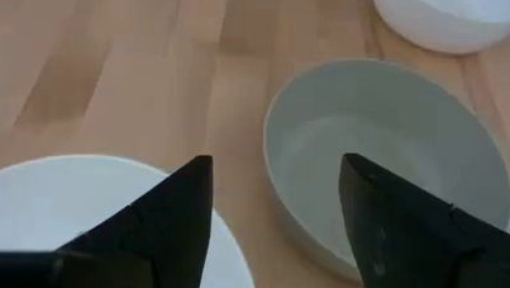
Centering the claw on the white bowl located at x=34, y=221 means moving it one hundred eighteen millimetres left and seventy-six millimetres down.
The remaining forward travel before the fingers are even with the white bowl located at x=34, y=221 is eighty-three millimetres.
